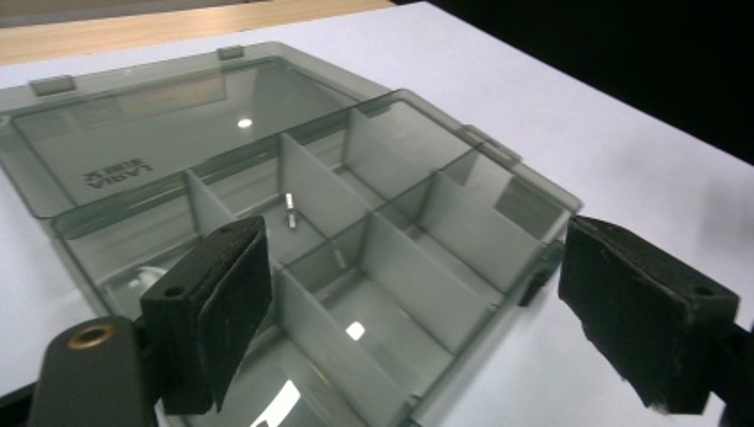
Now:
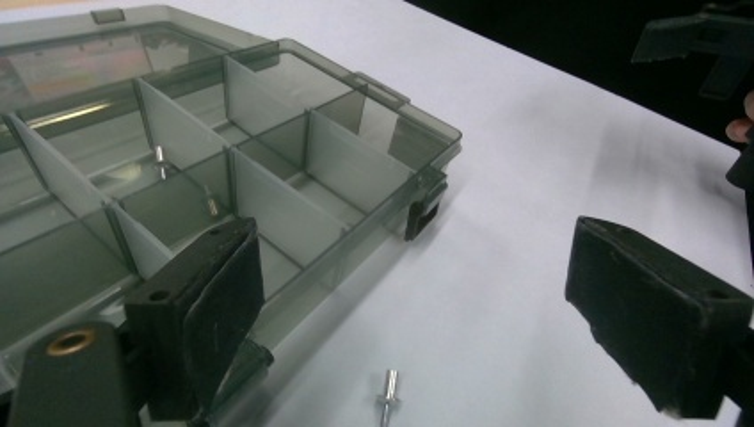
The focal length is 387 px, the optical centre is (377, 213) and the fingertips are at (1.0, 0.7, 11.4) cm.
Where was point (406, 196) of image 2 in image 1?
[530, 268]
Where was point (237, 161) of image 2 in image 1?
[377, 223]
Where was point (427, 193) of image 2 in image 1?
[550, 264]
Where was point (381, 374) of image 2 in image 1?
out of view
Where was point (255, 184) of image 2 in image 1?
[392, 247]
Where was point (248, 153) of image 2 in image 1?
[386, 217]
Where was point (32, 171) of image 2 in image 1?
[188, 214]
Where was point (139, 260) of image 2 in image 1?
[291, 317]
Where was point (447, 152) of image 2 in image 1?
[565, 219]
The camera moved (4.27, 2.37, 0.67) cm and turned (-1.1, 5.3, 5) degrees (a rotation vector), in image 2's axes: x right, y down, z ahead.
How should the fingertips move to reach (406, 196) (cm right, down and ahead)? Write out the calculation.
Same point in image 1: (530, 268)
Lens distortion: small
Without the rotation = (530, 268) rotated by (1.1, -5.3, -5) degrees = (493, 247)
Parallax in x = 493 - 406 = 87 px
Pixels from centre = 493 - 377 = 116 px
Depth = (focal length * move right - pixels from centre * move ahead) / parallax = (387 * 4.27 - 116 * 0.67) / 87 = (1652.49 - 77.72) / 87 = 1574.77 / 87 = 18.1 cm
Right of the camera = (x - centre x) * depth / focal length = (406 - 377) * 18.1 / 387 = 1.4 cm
Down from the camera = (y - centre y) * depth / focal length = (196 - 213) * 18.1 / 387 = -0.8 cm
From the fingertips = (right, down, depth) - fingertips = (1.4, -0.8, 18.1) - (1.0, 0.7, 11.4) = (0.4, -1.5, 6.7) cm
Would the fingertips close on that exact spot? no
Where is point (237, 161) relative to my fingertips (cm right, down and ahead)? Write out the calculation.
Same point in image 1: (377, 223)
Lens distortion: small
Without the rotation = (377, 223) rotated by (1.1, -5.3, -5) degrees = (342, 217)
Parallax in x = 342 - 237 = 105 px
Pixels from centre = 342 - 377 = -35 px
Depth = (focal length * move right - pixels from centre * move ahead) / parallax = (387 * 4.27 - (-35) * 0.67) / 105 = (1652.49 - (-23.45)) / 105 = 1675.94 / 105 = 16.0 cm
Right of the camera = (x - centre x) * depth / focal length = (237 - 377) * 16.0 / 387 = -5.8 cm
Down from the camera = (y - centre y) * depth / focal length = (161 - 213) * 16.0 / 387 = -2.1 cm
From the fingertips = (right, down, depth) - fingertips = (-5.8, -2.1, 16.0) - (1.0, 0.7, 11.4) = (-6.8, -2.8, 4.6) cm
Would the fingertips close on that exact spot? no
